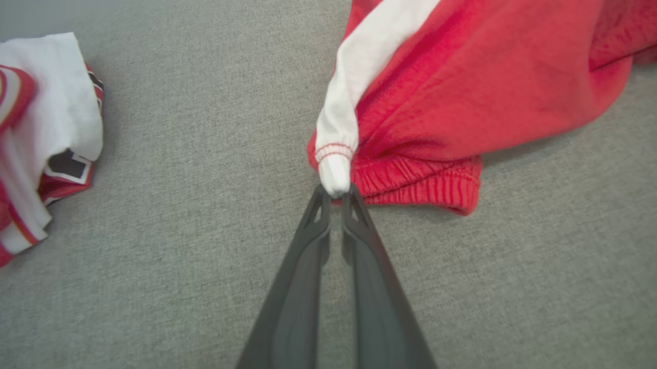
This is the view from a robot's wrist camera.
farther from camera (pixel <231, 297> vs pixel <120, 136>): pixel <120, 136>
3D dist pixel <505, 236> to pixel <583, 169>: 59 mm
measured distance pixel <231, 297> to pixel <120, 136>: 126 mm
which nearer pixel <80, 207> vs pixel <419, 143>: pixel <419, 143>
